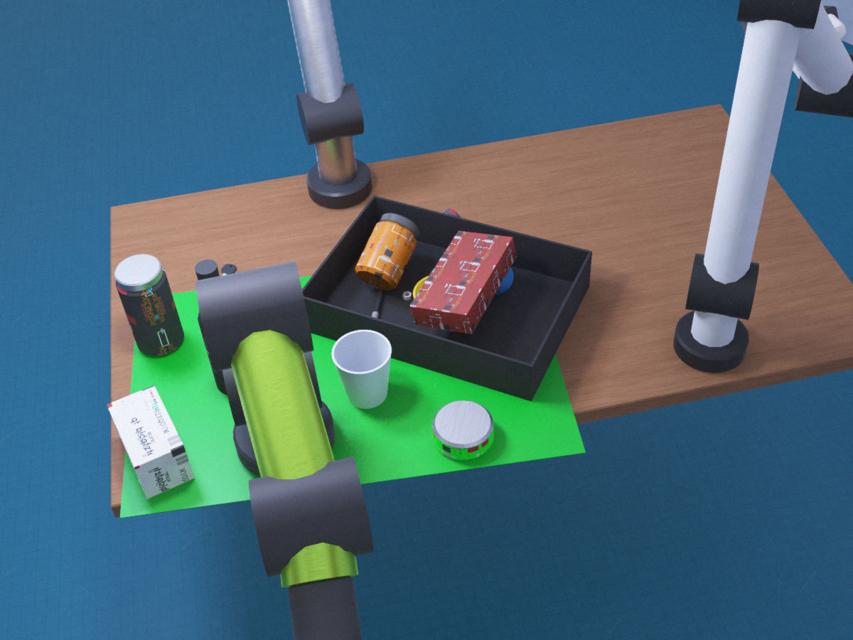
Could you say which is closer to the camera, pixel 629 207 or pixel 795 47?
pixel 795 47

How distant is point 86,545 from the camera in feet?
7.039

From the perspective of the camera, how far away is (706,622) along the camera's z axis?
1.959 meters

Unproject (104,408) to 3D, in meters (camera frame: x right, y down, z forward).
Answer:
(-0.731, 0.201, 2.401)

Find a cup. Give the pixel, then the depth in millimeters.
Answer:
[363, 358], 1547 millimeters

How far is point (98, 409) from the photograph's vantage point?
2400 mm

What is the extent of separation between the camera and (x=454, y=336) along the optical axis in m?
1.622

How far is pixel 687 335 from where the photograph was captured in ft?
5.111

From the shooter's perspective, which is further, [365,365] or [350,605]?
[365,365]

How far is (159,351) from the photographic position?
161.4 cm

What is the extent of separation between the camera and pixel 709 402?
2325 mm

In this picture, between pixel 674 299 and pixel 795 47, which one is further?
pixel 674 299

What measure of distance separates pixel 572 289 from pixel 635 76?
1.855 meters

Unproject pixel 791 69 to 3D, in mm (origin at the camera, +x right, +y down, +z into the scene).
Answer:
(442, -303, 1279)

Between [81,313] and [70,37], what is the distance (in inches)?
54.46

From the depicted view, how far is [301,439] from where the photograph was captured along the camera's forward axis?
1.137 metres

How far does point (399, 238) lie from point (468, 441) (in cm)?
37.3

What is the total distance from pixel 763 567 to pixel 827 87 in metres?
1.036
